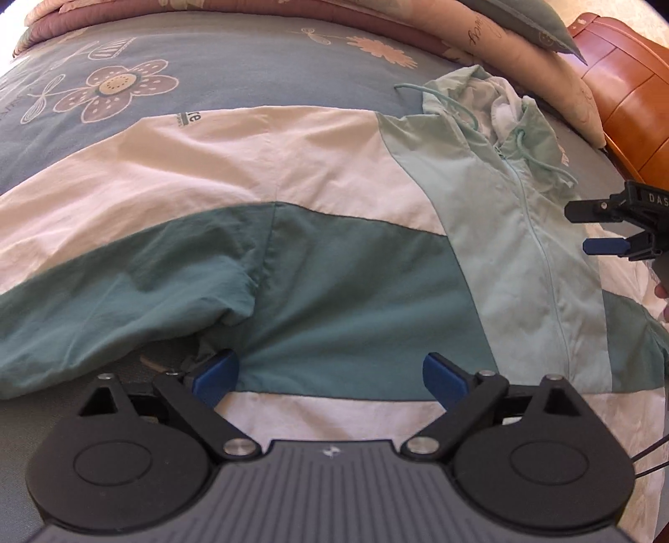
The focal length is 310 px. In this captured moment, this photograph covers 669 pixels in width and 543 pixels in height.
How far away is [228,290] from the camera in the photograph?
0.146 metres

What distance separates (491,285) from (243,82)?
1.071 ft

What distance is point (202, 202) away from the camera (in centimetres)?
16.7

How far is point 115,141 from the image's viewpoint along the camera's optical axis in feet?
0.621

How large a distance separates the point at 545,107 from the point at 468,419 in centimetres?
99.8

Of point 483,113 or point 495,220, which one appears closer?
point 495,220

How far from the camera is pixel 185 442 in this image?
5.7 centimetres

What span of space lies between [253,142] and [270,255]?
9.6 centimetres

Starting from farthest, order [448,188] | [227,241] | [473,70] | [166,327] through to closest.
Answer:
1. [473,70]
2. [448,188]
3. [227,241]
4. [166,327]

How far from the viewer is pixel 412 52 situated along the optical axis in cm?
54.6

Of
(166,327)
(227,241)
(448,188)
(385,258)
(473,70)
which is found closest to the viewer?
(166,327)

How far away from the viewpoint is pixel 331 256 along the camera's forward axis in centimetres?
18.5

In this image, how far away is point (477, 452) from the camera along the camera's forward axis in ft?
0.179

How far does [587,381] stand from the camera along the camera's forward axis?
187 mm

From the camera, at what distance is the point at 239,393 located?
0.451 ft

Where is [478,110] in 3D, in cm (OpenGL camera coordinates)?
(21.4, 25.2, -36.8)

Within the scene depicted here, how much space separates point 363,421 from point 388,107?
0.343 m

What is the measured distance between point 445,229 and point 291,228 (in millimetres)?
115

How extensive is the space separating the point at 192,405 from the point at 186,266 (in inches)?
3.88

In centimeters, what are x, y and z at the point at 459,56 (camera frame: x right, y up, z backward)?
(33.0, 58.5, -59.7)

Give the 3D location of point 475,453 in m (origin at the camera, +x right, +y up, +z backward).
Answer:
(0.031, -0.036, -0.054)

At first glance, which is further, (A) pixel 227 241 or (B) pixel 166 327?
(A) pixel 227 241

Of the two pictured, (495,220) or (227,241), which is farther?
(495,220)
